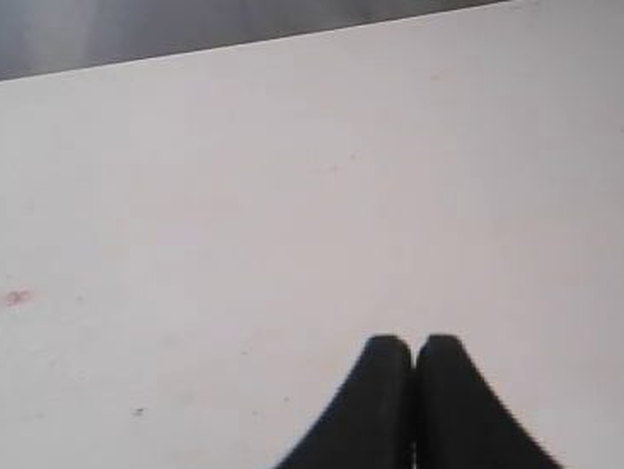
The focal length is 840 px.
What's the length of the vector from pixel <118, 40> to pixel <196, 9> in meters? 0.086 m
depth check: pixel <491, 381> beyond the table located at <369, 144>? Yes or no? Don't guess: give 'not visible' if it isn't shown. No
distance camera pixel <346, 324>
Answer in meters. 0.394 m
